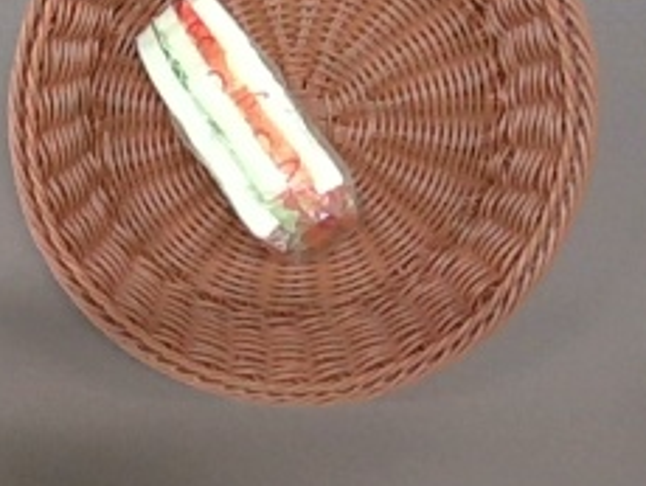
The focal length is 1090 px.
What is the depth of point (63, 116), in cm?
57.1
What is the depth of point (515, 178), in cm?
57.4
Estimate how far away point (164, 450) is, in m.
0.653
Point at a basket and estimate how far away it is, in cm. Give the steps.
Position in the image: (476, 245)
Edges: (9, 106), (596, 106)
Apparent size = 596 - 9 = 587 px
Physical size ≈ 29.2 cm
Distance from the camera = focal length × physical size / apparent size = 1090 × 29.2 / 587 = 54.2 cm
